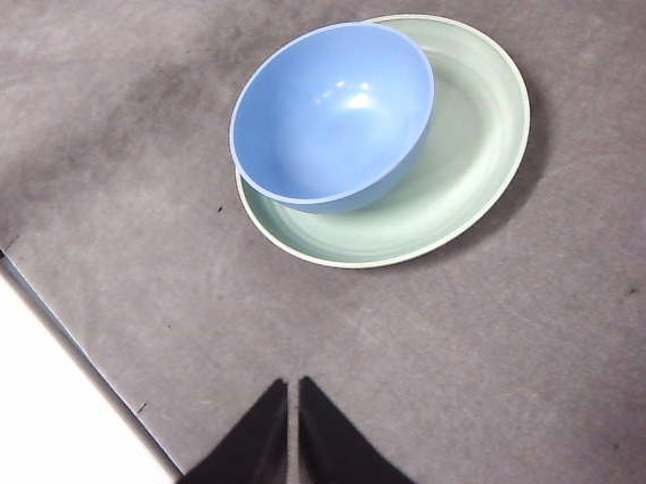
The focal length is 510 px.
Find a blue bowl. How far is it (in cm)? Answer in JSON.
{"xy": [330, 119], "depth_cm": 38.2}
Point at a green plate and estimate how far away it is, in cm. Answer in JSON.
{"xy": [472, 153], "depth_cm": 34.4}
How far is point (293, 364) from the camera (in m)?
0.334
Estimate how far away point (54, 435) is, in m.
0.372
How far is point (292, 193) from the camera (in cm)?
35.8
